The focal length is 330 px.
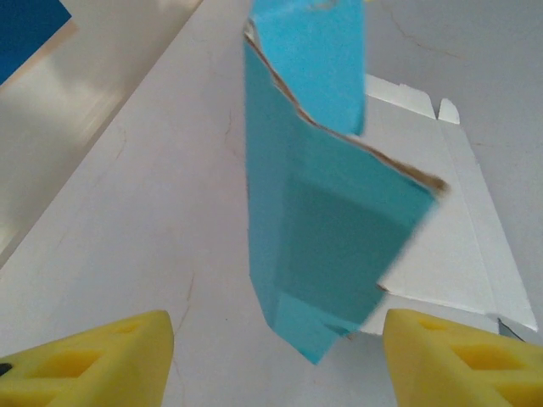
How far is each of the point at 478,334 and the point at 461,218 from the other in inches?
7.86

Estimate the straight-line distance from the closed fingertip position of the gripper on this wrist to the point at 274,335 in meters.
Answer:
0.191

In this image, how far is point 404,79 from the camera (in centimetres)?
37.6

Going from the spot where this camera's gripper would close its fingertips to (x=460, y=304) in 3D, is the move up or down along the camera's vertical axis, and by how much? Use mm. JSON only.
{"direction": "down", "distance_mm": 28}

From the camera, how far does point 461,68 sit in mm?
358

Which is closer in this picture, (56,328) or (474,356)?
(474,356)

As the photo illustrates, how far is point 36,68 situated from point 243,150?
31.0 cm

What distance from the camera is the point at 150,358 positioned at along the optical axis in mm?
81

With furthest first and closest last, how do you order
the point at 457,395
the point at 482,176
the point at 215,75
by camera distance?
the point at 215,75 → the point at 482,176 → the point at 457,395

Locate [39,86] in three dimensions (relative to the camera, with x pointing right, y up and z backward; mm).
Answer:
(-318, 159, -451)

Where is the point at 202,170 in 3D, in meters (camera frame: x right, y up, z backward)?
(-0.084, 0.040, -0.402)

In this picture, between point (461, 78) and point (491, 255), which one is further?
point (461, 78)

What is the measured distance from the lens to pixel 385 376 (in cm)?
23.0

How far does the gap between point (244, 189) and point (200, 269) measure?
9.7cm

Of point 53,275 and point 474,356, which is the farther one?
point 53,275

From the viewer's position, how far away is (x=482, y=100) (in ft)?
1.074

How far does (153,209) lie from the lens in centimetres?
39.2

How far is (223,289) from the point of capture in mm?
307

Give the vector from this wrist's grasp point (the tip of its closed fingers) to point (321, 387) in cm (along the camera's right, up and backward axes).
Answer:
(3.4, -9.8, -14.6)

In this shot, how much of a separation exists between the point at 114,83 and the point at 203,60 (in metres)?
0.151

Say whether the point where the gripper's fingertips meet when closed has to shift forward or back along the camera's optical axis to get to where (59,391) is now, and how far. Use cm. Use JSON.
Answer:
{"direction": "back", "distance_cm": 3.5}

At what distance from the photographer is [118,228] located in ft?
1.292

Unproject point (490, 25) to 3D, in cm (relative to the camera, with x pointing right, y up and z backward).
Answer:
(25.1, 20.4, -37.8)

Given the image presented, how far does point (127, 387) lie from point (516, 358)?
0.078 metres

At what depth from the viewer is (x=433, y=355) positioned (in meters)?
0.066

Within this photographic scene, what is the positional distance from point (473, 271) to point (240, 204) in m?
0.219

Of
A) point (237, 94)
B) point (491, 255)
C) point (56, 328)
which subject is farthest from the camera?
point (237, 94)
